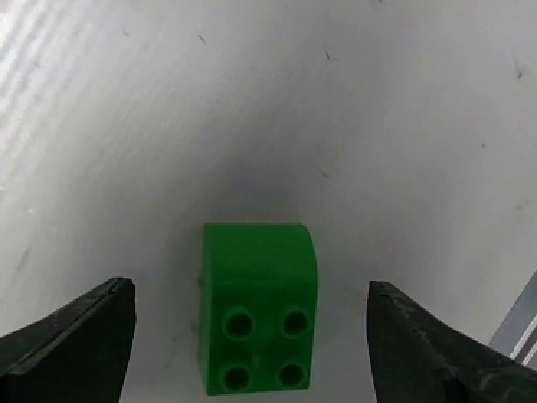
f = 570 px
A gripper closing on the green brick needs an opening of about 1.3 in.
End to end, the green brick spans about 1.9 in.
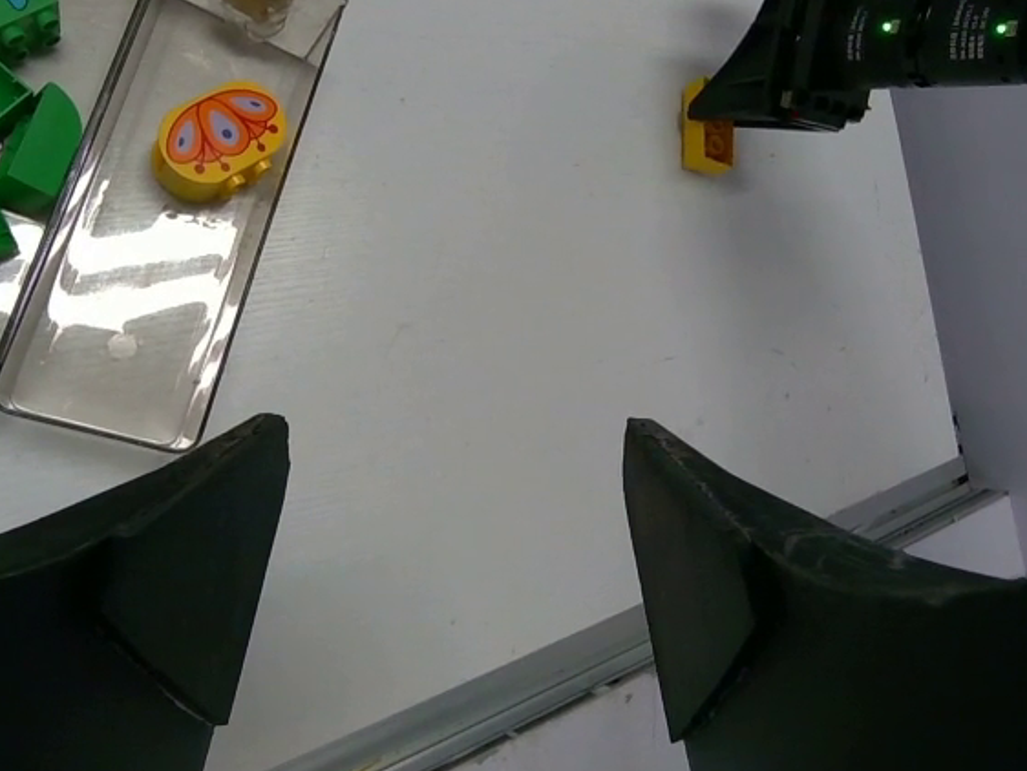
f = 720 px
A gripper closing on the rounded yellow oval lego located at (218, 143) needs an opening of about 1.7 in.
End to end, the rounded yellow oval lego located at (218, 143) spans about 2.7 in.
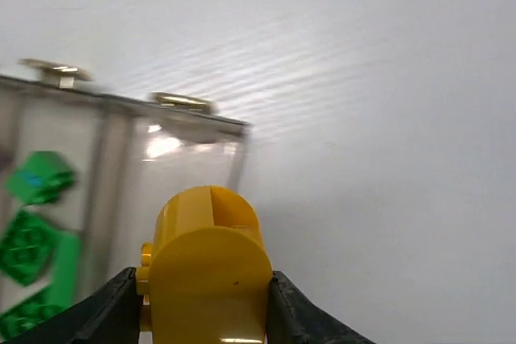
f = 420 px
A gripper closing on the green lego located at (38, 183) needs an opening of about 1.6 in.
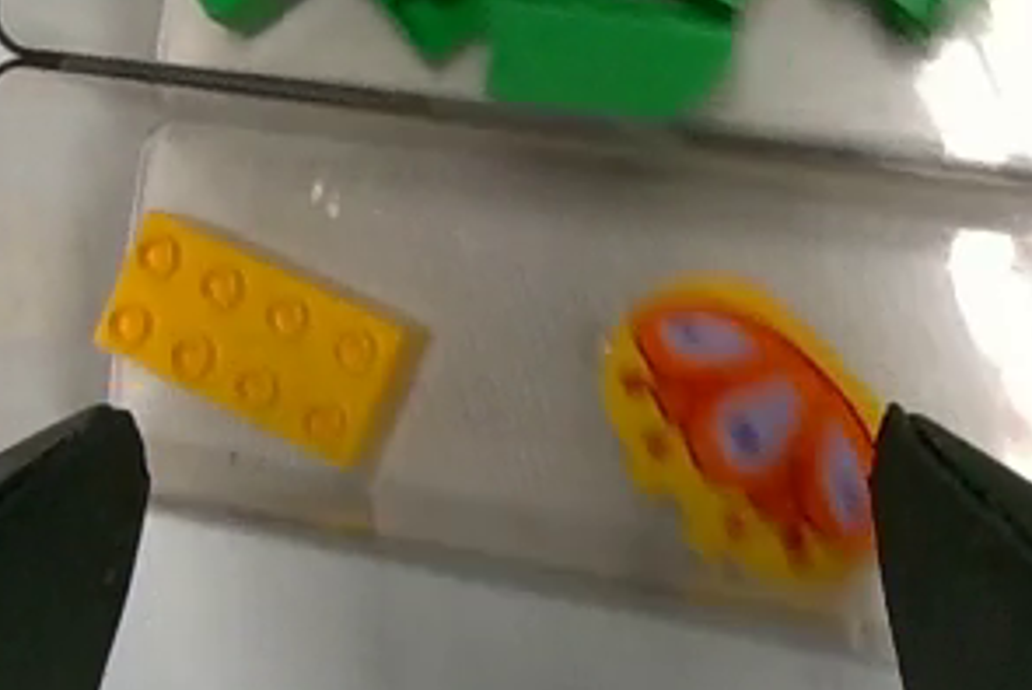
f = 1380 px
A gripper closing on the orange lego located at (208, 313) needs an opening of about 1.2 in.
